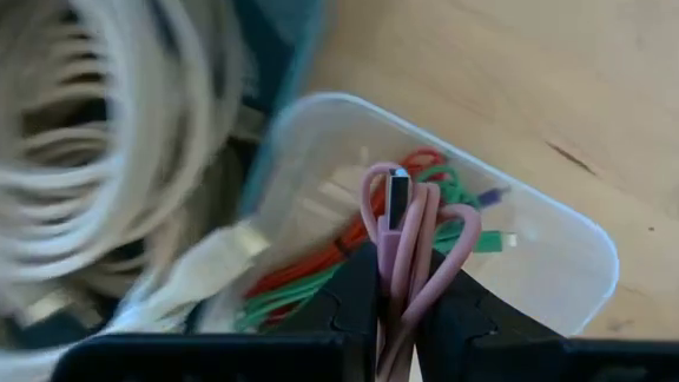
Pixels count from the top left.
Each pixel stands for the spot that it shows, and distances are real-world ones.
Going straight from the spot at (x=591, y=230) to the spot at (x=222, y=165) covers 8 inches.
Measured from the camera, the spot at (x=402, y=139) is 8 inches away.
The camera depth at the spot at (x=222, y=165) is 8 inches.
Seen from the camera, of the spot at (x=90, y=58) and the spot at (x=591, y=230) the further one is the spot at (x=591, y=230).
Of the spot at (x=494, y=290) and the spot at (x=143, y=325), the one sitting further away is the spot at (x=494, y=290).
